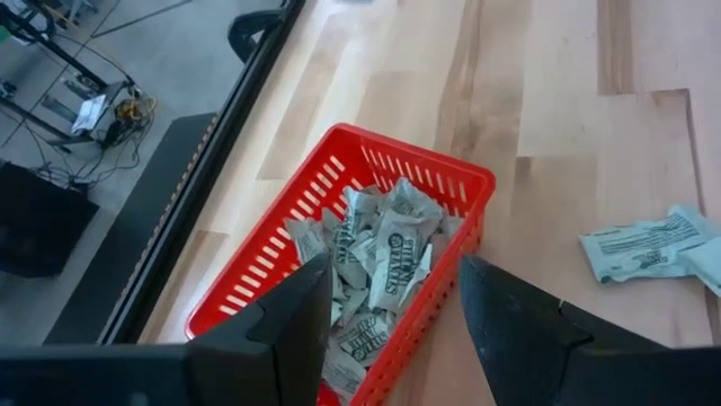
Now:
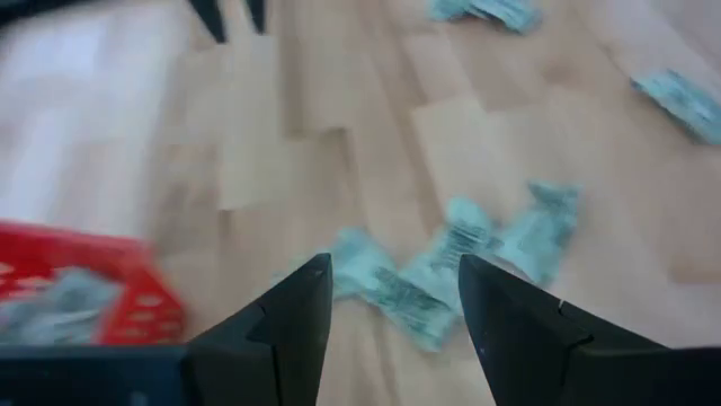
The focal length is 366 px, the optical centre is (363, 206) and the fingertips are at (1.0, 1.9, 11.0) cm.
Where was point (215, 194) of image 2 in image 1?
[514, 139]
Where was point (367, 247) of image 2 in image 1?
[708, 232]
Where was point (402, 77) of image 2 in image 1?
out of view
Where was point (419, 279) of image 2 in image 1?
out of view
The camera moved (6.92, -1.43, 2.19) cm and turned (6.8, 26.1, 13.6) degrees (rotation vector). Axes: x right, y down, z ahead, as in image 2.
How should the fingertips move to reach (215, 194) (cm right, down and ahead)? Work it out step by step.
Match in image 1: (514, 139)
Lens distortion: small
Corrected for the turn = (514, 139) rotated by (-6.8, -26.1, -13.6) degrees = (327, 175)
Shift in x = 327 - 215 = 112 px
Pixels from centre = 327 - 363 = -36 px
Depth = (focal length · move right - pixels from centre · move ahead) / shift = (366 · 6.92 - (-36) · 2.19) / 112 = (2532.72 - (-78.84)) / 112 = 2611.56 / 112 = 23.3 cm
Right of the camera = (x - centre x) · depth / focal length = (215 - 363) · 23.3 / 366 = -9.4 cm
Down from the camera = (y - centre y) · depth / focal length = (194 - 206) · 23.3 / 366 = -0.8 cm
Offset = (right, down, depth) - fingertips = (-9.4, -0.8, 23.3) - (1.0, 1.9, 11.0) = (-10.4, -2.7, 12.3) cm
If I closed now, would that point be between the fingertips? no
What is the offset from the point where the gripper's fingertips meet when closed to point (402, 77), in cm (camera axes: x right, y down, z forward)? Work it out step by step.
Match in image 1: out of view, so can't triangulate
Estimated depth ≈ 25.6 cm
Right of the camera = (x - centre x) · depth / focal length = (402 - 363) · 25.6 / 366 = 2.7 cm
Down from the camera = (y - centre y) · depth / focal length = (77 - 206) · 25.6 / 366 = -9.0 cm
Offset = (right, down, depth) - fingertips = (2.7, -9.0, 25.6) - (1.0, 1.9, 11.0) = (1.7, -10.9, 14.6) cm
If I closed now, would that point be between the fingertips? no
